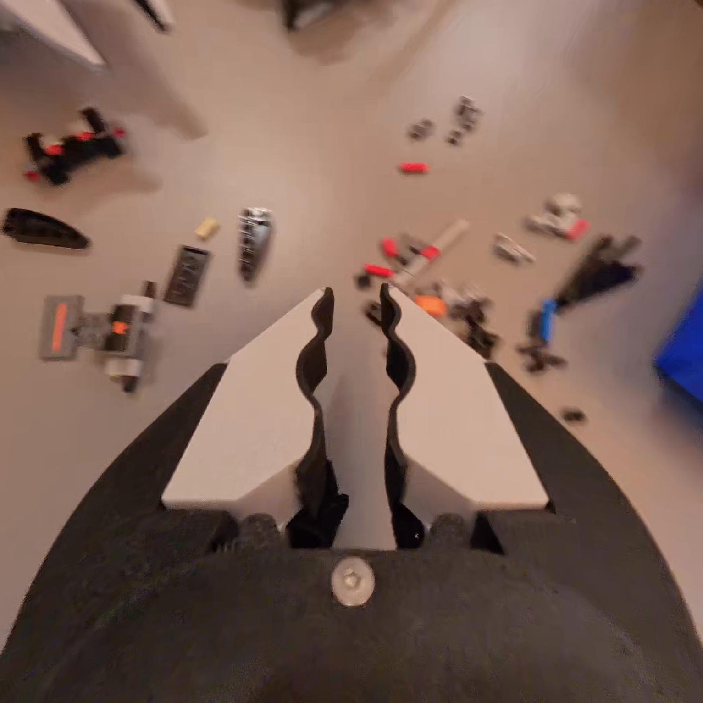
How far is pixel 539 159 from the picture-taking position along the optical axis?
0.728 ft

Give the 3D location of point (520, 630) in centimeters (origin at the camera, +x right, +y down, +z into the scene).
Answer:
(2.1, 3.4, 4.8)

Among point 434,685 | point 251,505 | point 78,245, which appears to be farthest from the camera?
point 78,245

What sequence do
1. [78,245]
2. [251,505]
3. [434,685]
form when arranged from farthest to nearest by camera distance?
[78,245] → [251,505] → [434,685]

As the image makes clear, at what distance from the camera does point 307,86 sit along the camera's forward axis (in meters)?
0.22

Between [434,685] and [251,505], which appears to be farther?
[251,505]

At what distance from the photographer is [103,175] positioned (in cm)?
20.2

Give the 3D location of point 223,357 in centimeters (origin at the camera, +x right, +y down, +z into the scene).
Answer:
(-6.6, 0.1, 19.3)

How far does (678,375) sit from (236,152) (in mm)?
259

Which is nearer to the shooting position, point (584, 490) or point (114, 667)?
point (114, 667)

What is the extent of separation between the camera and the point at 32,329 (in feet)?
0.62

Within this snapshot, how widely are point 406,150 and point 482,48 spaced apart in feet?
0.32

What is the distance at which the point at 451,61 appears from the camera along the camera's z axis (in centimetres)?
22.8

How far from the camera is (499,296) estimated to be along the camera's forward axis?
0.680 feet

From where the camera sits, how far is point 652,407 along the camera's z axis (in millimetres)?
203

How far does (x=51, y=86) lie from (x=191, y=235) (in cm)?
12.5

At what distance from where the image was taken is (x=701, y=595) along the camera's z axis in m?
0.19

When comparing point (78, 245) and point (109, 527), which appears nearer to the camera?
point (109, 527)

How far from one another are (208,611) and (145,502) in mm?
24

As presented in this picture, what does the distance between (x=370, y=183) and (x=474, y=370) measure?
161mm

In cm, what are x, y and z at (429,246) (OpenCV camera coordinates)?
(4.4, -6.1, 20.2)

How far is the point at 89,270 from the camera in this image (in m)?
0.19

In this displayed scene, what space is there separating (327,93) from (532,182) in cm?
13.9
